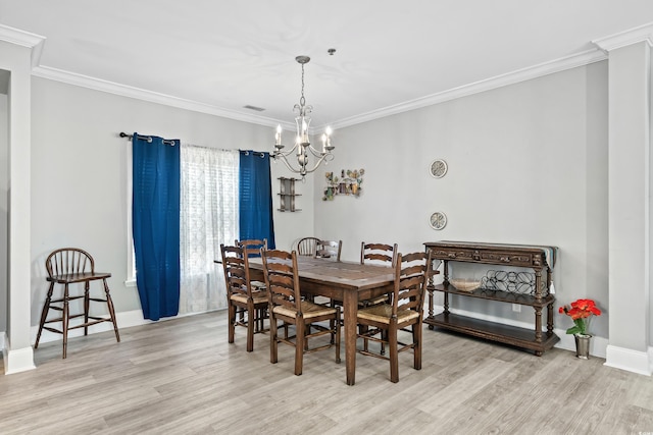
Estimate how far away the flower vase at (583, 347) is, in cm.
345.1
